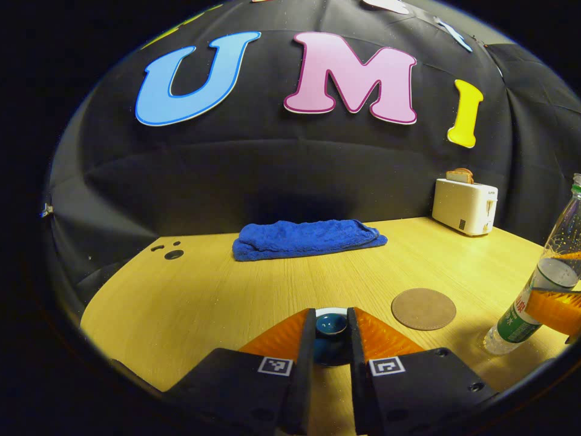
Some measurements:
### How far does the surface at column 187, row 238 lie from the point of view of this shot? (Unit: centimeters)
53.8 cm

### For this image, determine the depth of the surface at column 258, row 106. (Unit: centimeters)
38.1 cm

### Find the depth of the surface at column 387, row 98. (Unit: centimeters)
37.6 cm

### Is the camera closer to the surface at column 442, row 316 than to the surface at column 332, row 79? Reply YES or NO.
YES

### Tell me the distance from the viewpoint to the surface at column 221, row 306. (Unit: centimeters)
25.3 cm

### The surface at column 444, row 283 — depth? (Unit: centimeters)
23.3 cm

